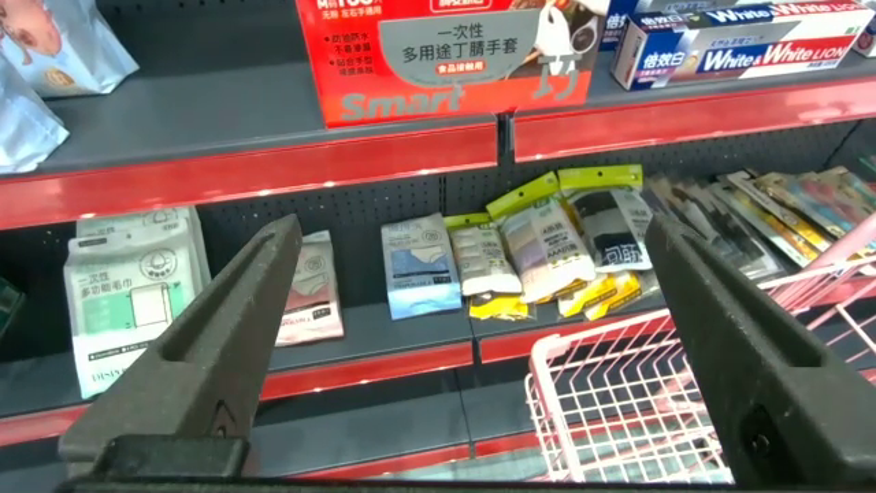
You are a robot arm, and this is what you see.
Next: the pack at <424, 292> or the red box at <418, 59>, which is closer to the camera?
The red box is closer to the camera.
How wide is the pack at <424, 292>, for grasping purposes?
Best guess: 11.1 cm.
